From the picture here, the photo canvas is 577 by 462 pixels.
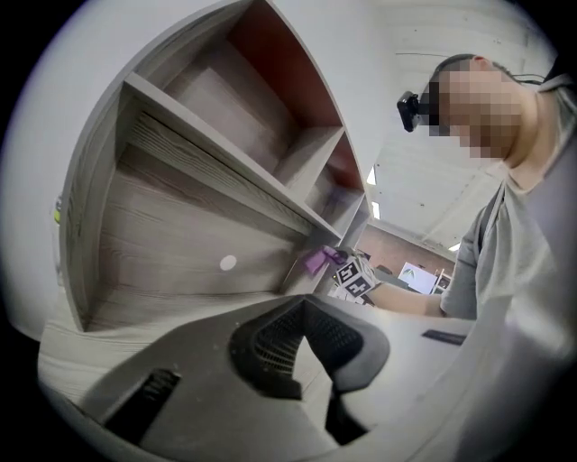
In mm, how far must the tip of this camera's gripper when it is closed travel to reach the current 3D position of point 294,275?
477

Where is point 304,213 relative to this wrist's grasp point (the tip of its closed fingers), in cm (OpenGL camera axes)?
(2.0, 9.2, -22.3)

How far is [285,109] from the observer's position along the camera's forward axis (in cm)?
27.4

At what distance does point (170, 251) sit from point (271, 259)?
309 mm

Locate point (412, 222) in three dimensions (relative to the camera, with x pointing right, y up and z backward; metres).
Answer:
(3.601, 0.200, -3.327)

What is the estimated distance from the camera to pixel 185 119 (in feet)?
0.301

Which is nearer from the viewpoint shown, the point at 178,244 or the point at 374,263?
the point at 178,244

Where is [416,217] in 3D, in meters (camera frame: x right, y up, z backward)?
(3.387, 0.329, -2.953)

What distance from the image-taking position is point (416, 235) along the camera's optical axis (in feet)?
12.736

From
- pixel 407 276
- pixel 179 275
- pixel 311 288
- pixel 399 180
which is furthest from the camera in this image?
pixel 407 276

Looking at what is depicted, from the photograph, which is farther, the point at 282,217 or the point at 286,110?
the point at 282,217

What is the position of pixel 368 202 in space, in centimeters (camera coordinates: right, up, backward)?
(34.4, 12.1, -57.0)

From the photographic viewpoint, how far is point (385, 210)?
3.831 meters

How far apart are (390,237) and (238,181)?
582.3 centimetres

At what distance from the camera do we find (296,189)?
0.276 m

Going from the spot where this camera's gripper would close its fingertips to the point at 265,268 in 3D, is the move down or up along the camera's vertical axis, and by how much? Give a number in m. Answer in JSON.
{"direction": "down", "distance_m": 0.087}

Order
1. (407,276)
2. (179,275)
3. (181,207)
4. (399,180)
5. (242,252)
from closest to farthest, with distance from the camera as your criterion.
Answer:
1. (181,207)
2. (179,275)
3. (242,252)
4. (399,180)
5. (407,276)

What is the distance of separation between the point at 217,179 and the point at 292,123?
242 mm

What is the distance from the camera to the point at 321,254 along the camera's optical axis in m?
0.464

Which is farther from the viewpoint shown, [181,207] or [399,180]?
[399,180]

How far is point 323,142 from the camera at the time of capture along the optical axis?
27.2cm

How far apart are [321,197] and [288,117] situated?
1.023 feet

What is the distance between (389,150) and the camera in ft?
5.894

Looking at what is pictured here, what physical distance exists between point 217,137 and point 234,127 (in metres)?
0.149

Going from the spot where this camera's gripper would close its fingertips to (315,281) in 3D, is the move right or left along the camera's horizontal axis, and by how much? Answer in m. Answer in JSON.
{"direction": "right", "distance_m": 0.082}

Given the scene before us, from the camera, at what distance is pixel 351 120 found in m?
0.463

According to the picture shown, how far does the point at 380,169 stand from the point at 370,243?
3.365m
